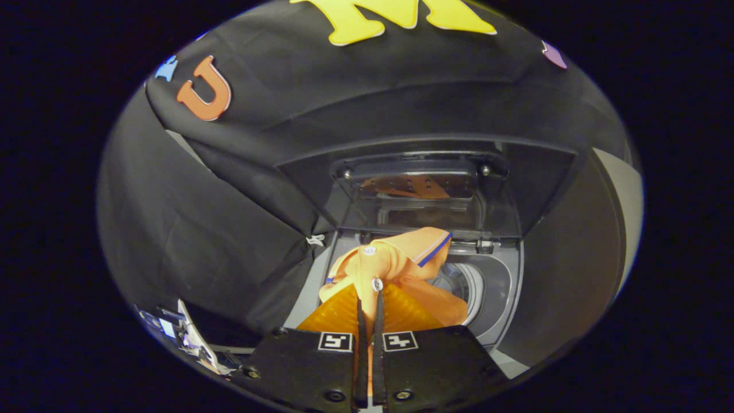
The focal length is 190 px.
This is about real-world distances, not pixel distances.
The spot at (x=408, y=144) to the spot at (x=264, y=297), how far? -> 130.1 cm.
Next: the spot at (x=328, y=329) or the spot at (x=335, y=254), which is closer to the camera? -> The spot at (x=328, y=329).
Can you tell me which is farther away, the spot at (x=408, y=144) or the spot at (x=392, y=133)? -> The spot at (x=392, y=133).
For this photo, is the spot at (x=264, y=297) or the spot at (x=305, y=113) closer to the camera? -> The spot at (x=305, y=113).
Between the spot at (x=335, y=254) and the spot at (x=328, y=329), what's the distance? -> 27.8 cm.
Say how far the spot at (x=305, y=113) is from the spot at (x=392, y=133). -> 25.8 cm.
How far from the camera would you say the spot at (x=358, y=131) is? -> 48.3 cm.
